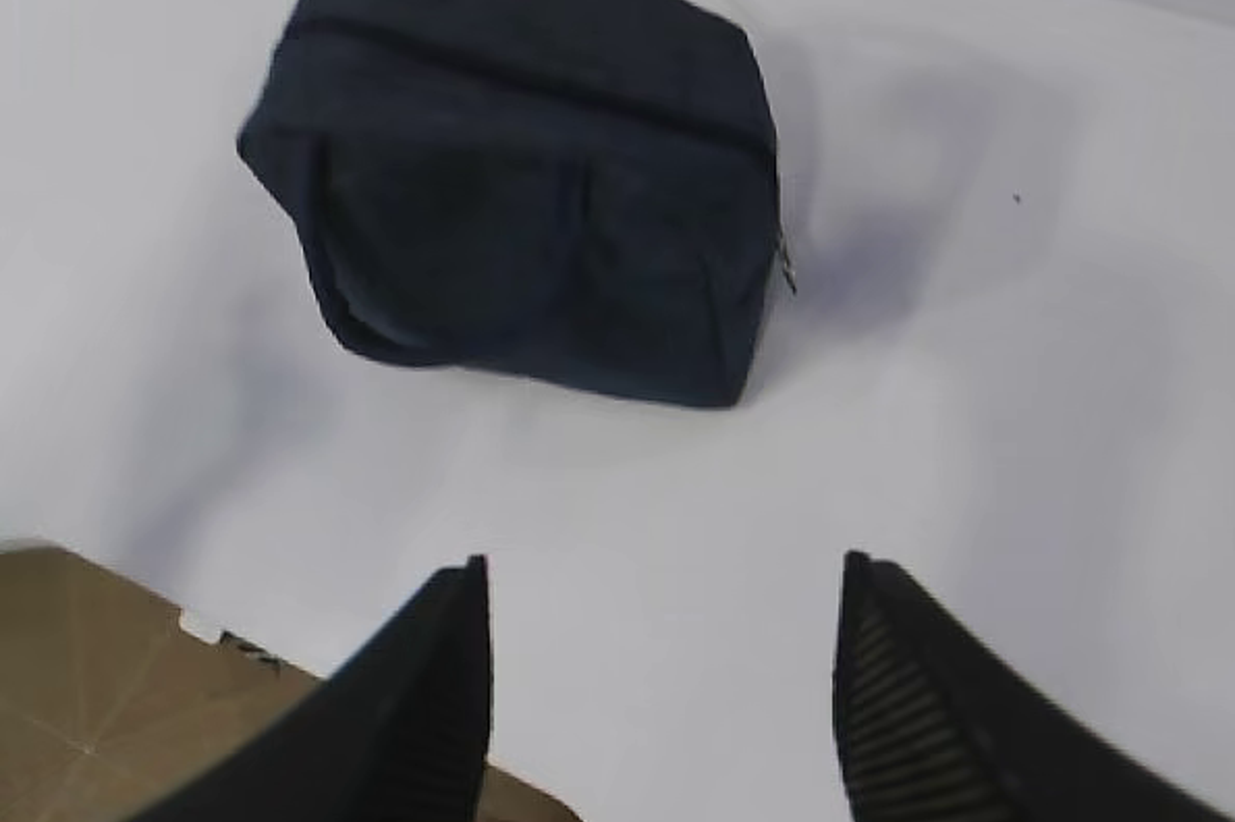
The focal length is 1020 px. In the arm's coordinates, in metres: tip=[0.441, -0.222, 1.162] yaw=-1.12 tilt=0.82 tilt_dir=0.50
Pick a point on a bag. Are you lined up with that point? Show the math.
Bag: at (513, 152)
Going straight down, the gripper lands at: (689, 781)
Error right in the image ~ -0.062 m
Error up in the image ~ 0.228 m
Image right, in the arm's axes = (cos(yaw), sin(yaw)) = (cos(-1.12), sin(-1.12)) = (0.436, -0.900)
Image up, in the arm's axes = (-sin(yaw), cos(yaw)) = (0.900, 0.436)
Move = error right * image right + error up * image up = -0.062 * (0.436, -0.900) + 0.228 * (0.900, 0.436) = (0.178, 0.155) m
Goal = tip + move = (0.441, -0.222) + (0.178, 0.155) = (0.619, -0.067) m
Distance to move = sqrt(0.178**2 + 0.155**2) = 0.236 m
Lined up (within 0.02 m)? 0.236 >= 0.02, so no
